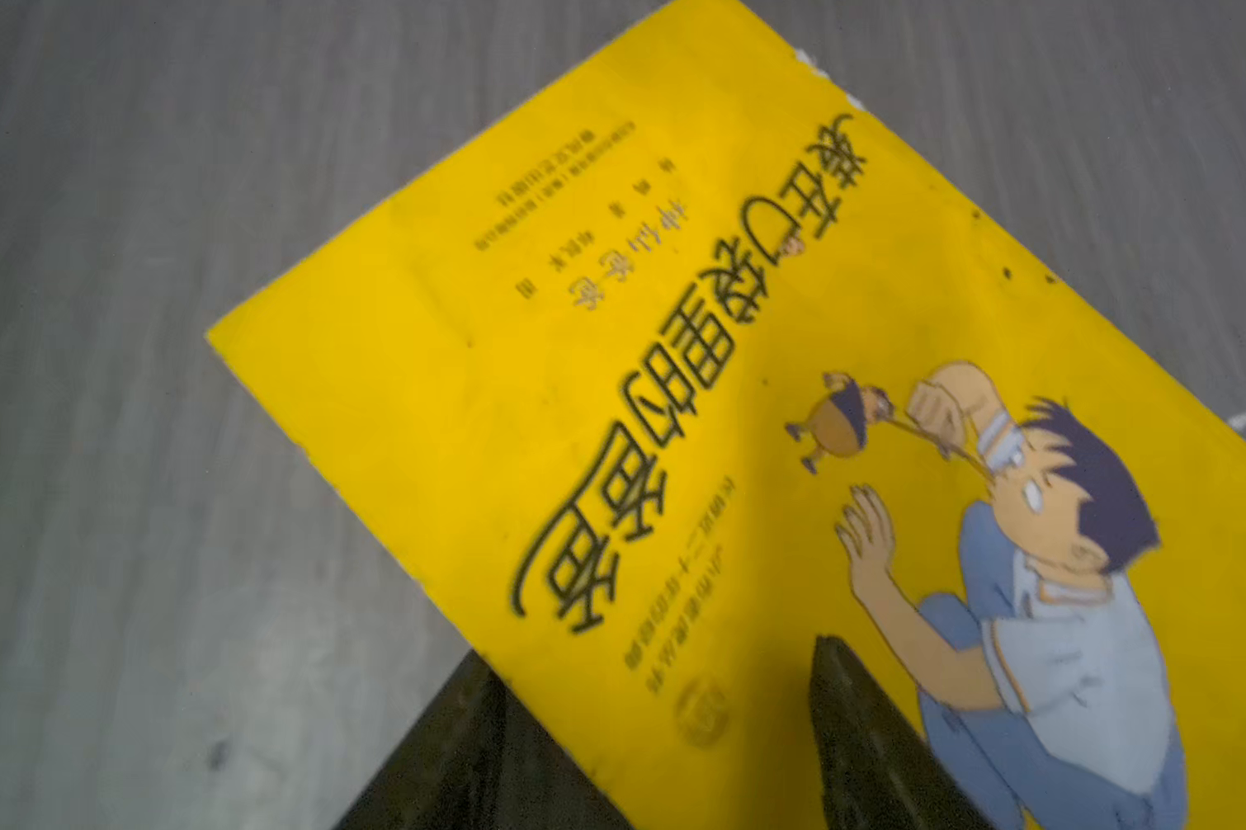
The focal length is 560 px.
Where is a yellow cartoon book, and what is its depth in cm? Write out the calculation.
Pixel: (706, 402)
Edge pixels: (597, 785), (1058, 273)
Size in the image = √((1058 - 597)² + (785 - 273)²) = 689 px
True size ≈ 15.8 cm
Distance from the camera = focal length × true size / size in the image = 560 × 15.8 / 689 = 12.8 cm
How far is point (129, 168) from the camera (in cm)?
12.0
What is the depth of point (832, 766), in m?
0.085
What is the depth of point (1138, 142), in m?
0.178
